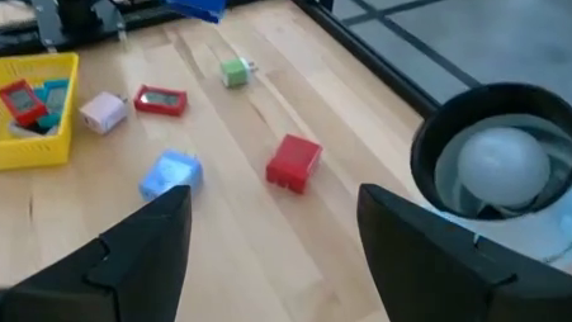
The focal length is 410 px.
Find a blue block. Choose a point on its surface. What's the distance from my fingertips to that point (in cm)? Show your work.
Where the fingertips would meet: pixel (280, 203), depth ≈ 10.9 cm
Blue block: pixel (175, 169), depth ≈ 44.0 cm
Forward = object depth - fingertip depth = 44.0 - 10.9 = 33.1 cm
Right of the fingertips ≈ -8.0 cm
Down from the fingertips ≈ 2.0 cm
Total distance = sqrt(forward^2 + right^2 + down^2) = sqrt(33.1^2 + (-8.0)^2 + 2.0^2) = 34.1 cm
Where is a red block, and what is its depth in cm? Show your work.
Position in the image: (294, 161)
Edges: (281, 186), (303, 140)
Apparent span = sqrt((303 - 281)^2 + (186 - 140)^2) = 51 px
True span ≈ 5.8 cm
Distance = focal length * true span / apparent span = 410 * 5.8 / 51 = 46.6 cm
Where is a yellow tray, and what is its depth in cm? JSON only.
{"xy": [1, 152], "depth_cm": 43.4}
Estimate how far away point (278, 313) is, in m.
0.36
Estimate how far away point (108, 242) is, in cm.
7.2
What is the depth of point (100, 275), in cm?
6.1
